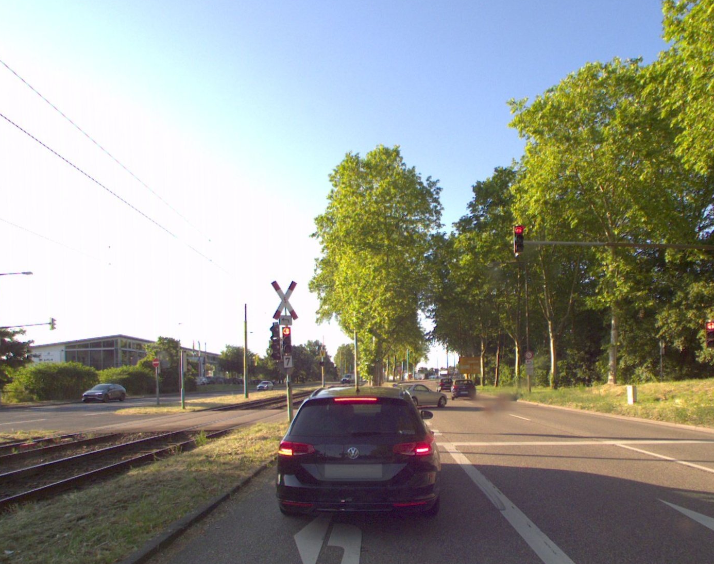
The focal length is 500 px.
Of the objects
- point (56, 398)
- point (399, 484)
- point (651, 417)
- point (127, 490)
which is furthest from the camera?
point (56, 398)

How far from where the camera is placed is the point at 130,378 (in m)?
61.3

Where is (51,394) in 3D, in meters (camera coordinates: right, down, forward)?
(-28.43, 10.44, 46.42)

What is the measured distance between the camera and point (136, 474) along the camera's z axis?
7.55 m

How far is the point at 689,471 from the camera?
7369mm

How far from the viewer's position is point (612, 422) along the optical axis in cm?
1603

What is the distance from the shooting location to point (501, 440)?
37.8 ft

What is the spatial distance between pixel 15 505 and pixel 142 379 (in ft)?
205

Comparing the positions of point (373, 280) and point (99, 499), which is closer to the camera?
point (99, 499)

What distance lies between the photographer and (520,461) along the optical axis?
8.59 metres

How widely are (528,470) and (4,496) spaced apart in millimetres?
8059

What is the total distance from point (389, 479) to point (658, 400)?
19908 mm

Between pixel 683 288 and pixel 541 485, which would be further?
pixel 683 288

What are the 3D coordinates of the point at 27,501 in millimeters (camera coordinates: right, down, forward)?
(-4500, 2946, 6541)

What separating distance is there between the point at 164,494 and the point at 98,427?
48.0ft

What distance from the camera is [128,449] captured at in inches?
475

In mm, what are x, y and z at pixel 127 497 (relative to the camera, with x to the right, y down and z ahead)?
(-2799, 2586, 5821)

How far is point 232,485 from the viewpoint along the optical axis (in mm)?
6513

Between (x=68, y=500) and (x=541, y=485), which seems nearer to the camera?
(x=68, y=500)

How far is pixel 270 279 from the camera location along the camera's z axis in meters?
15.8

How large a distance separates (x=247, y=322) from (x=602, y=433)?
34891mm

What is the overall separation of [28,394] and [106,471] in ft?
143

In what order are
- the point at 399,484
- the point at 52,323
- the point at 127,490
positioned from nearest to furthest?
the point at 399,484, the point at 127,490, the point at 52,323
